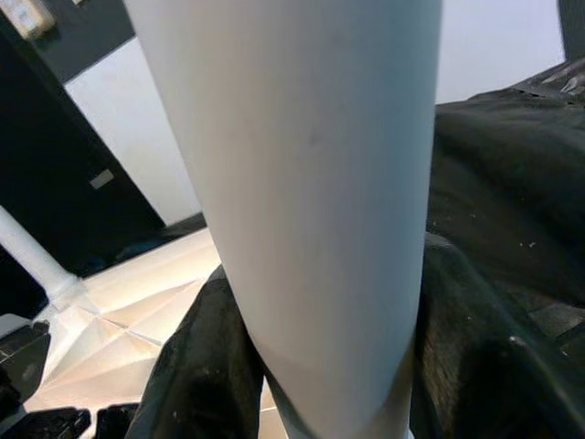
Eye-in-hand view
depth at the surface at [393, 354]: 63 millimetres.
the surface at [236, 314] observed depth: 64 millimetres.
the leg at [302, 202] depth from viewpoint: 52 millimetres.
